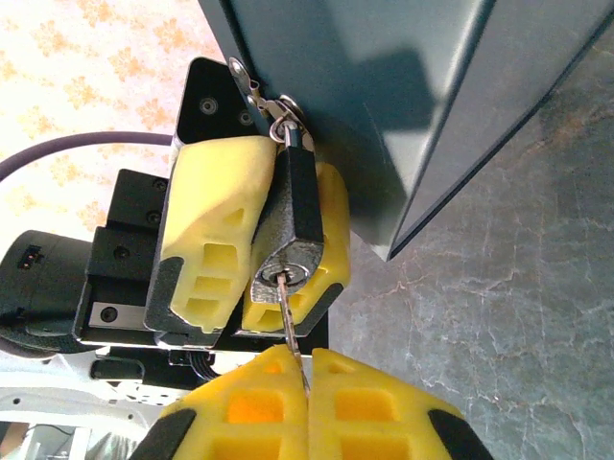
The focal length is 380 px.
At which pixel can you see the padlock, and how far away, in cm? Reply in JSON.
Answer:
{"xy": [293, 216], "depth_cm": 8.1}

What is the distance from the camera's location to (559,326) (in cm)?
15.9

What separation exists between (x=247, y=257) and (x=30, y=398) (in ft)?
1.30

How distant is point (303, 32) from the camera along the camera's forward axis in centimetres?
7.7

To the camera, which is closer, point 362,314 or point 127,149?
point 362,314

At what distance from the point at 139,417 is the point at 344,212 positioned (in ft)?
1.40

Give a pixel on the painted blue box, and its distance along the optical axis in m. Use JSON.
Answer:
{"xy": [403, 105], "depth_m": 0.072}

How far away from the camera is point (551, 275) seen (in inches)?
6.62

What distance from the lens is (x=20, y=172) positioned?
0.66 metres

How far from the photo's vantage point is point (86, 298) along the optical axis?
141mm

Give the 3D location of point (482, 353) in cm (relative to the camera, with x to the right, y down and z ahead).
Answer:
(9.0, 6.6, 19.6)

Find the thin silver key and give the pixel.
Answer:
(288, 311)

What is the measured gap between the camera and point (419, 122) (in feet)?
0.24

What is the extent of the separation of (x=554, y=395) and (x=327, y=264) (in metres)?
0.12

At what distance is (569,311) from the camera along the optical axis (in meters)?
0.16

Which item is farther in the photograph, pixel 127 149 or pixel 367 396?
pixel 127 149

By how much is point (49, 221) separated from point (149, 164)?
0.681 feet

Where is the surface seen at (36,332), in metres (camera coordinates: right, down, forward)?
(-0.145, 0.056, 0.197)

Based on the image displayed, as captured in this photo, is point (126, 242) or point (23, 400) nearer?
point (126, 242)

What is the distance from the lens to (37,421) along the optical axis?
0.37 m
